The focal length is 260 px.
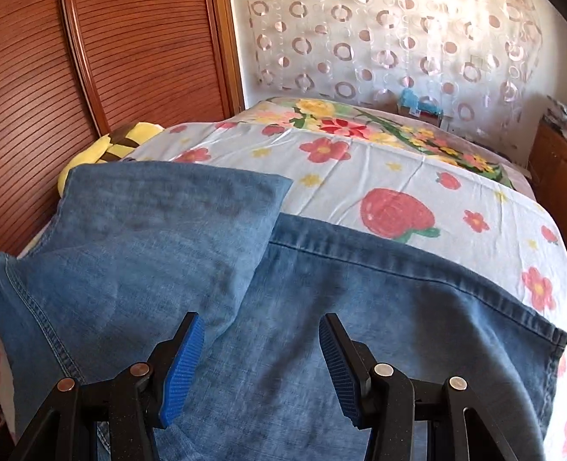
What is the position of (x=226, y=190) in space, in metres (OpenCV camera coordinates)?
(-0.052, -0.037, 0.246)

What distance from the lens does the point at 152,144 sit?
431 millimetres

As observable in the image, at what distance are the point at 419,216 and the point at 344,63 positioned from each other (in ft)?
6.33

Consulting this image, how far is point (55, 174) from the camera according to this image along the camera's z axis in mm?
588

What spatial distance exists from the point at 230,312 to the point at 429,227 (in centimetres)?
22.6

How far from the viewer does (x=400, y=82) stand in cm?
164.4

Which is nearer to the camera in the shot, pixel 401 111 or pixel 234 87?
pixel 234 87

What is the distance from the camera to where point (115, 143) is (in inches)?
23.48

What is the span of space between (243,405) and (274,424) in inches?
0.95

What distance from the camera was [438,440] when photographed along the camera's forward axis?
0.05 m

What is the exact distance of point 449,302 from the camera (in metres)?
0.19

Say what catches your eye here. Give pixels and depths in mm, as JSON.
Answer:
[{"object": "flowered sheet", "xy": [392, 183], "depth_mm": 328}, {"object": "pants", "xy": [306, 303], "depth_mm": 199}]

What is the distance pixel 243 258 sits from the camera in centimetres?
20.9

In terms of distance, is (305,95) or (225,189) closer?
(225,189)

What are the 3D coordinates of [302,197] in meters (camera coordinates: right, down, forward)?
(0.023, -0.038, 0.307)

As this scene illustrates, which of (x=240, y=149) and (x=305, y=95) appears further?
(x=305, y=95)

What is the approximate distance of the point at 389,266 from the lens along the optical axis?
0.21 metres

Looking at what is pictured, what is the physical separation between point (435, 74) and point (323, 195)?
192.3 cm
